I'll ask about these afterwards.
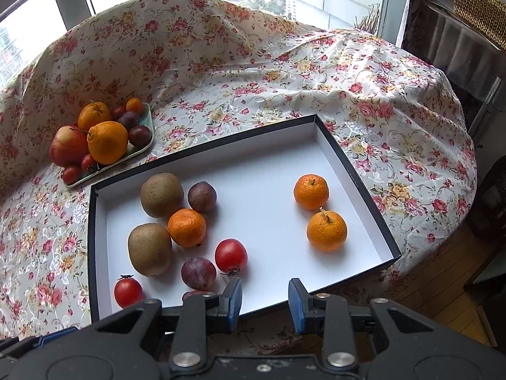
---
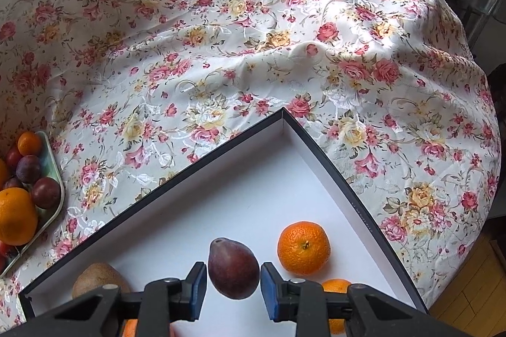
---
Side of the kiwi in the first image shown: left.
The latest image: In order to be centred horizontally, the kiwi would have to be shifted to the right.
